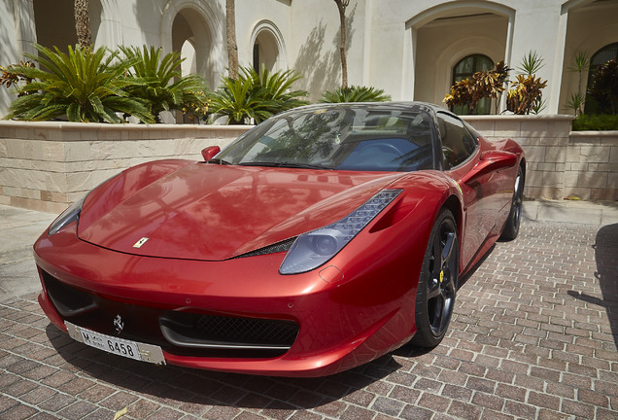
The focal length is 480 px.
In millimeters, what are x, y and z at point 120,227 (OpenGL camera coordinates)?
(-940, -89, -2367)

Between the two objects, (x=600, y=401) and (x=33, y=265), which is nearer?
(x=600, y=401)

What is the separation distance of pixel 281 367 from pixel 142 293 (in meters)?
0.63

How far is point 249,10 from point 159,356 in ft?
49.5

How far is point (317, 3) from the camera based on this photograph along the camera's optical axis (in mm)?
16594

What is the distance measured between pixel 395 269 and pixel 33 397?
68.8 inches

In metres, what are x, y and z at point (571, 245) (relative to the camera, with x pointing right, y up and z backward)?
(2.86, -0.39, -5.18)

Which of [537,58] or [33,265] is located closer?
[33,265]

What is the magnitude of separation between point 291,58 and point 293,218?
16323 millimetres

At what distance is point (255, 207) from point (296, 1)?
54.4 feet

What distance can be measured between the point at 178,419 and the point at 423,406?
106 centimetres

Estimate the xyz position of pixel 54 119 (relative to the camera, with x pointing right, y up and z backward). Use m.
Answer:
(-3.59, 1.28, -6.72)

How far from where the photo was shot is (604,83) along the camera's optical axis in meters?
11.5

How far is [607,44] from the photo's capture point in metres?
16.2

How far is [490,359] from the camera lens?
257 cm

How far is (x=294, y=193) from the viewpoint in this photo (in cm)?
250

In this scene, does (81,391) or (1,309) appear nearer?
(81,391)

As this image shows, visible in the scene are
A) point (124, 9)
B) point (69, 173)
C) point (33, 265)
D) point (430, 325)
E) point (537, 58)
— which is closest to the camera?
point (430, 325)

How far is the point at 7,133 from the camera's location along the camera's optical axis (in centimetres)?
638

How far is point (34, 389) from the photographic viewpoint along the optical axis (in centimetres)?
224

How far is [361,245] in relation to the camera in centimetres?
200

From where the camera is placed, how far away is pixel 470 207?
3176mm

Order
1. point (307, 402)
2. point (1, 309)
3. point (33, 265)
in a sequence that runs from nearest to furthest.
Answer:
point (307, 402), point (1, 309), point (33, 265)
